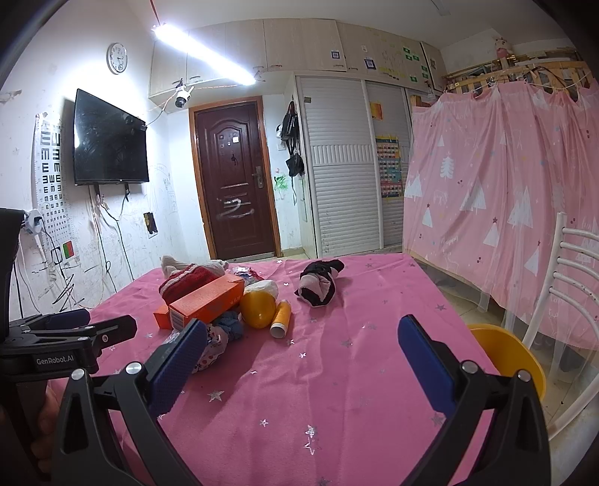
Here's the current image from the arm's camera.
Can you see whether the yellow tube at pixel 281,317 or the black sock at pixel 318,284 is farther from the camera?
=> Between the yellow tube at pixel 281,317 and the black sock at pixel 318,284, the object deeper in the scene is the black sock.
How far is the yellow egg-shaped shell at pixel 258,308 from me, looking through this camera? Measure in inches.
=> In this image, the depth of the yellow egg-shaped shell at pixel 258,308 is roughly 9.3 in.
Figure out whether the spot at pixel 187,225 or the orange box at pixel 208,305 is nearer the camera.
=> Out of the orange box at pixel 208,305 and the spot at pixel 187,225, closest to the camera is the orange box at pixel 208,305.
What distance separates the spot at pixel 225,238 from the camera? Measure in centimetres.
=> The distance from the camera to the spot at pixel 225,238 is 273.9 cm.
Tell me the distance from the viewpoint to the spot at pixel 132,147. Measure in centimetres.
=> Measured from the camera, the spot at pixel 132,147 is 123.8 cm away.
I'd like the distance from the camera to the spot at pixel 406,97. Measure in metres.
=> In camera coordinates, the spot at pixel 406,97 has a depth of 2.075 m.
